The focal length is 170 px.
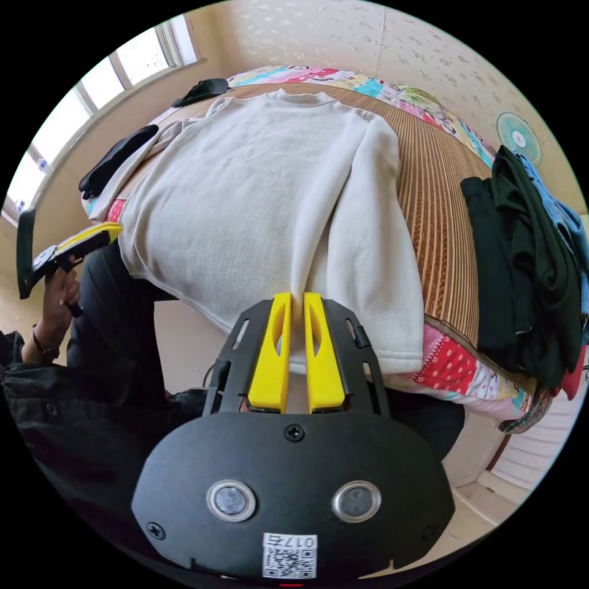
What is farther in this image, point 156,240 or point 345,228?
point 156,240

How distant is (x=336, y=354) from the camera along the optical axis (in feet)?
0.25

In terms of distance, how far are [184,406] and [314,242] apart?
1.174ft

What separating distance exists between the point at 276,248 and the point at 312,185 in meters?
0.10

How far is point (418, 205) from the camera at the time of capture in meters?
0.20

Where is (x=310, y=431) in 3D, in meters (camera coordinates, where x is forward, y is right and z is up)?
(0.044, 0.005, -0.041)

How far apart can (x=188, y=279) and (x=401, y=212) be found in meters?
0.28

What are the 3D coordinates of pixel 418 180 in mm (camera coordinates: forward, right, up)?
(211, 214, 209)

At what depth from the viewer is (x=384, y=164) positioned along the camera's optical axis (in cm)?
17.0

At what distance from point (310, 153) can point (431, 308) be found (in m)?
0.27

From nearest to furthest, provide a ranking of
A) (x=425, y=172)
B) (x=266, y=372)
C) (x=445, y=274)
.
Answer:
(x=266, y=372), (x=445, y=274), (x=425, y=172)

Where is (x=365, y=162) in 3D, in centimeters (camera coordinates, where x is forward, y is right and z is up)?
(15.4, 8.2, 16.0)

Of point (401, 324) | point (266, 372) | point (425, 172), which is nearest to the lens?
point (266, 372)

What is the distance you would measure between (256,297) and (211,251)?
8.1 cm

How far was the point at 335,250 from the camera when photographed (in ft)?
0.49

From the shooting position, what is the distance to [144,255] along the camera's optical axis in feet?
0.71

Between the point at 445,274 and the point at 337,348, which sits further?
the point at 445,274

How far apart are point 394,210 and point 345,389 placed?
0.20m

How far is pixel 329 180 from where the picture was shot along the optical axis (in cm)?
16.1

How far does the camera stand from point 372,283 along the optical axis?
14.1 cm

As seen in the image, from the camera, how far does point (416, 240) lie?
0.591ft

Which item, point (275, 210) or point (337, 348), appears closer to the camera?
point (337, 348)

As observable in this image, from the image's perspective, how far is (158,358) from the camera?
27.8 centimetres
